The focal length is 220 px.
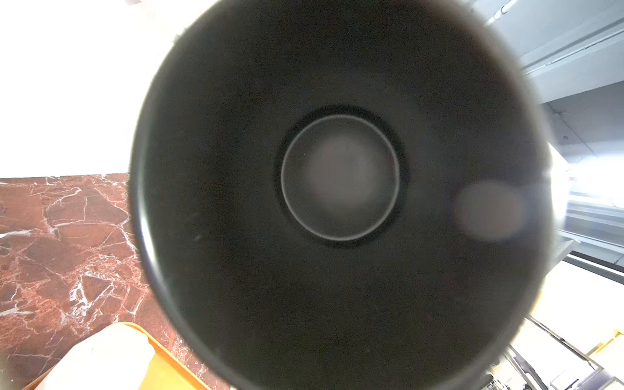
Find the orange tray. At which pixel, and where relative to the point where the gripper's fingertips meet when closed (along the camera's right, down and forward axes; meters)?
(175,363), offset (-0.213, 0.199, 0.251)

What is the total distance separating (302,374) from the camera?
0.058m

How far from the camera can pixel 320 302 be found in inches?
3.32

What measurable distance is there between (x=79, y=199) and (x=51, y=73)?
0.216m

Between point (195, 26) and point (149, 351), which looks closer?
point (195, 26)

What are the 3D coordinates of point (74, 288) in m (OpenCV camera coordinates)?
(-0.359, 0.134, 0.331)

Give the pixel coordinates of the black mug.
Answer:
[337, 175]

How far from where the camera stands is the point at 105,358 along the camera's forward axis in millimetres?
209

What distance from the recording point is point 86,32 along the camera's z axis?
37.3 centimetres

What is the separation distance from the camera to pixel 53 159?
1.521 ft

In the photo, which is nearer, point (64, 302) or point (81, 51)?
point (64, 302)

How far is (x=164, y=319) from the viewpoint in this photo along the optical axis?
392 mm

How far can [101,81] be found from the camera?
442mm

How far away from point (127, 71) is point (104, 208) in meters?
0.282

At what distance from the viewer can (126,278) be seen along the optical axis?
0.397m

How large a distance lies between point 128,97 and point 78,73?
111 millimetres

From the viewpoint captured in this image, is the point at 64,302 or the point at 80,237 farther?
the point at 80,237

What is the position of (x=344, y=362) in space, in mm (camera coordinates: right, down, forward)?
(9, 45, 62)

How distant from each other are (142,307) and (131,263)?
0.298 feet
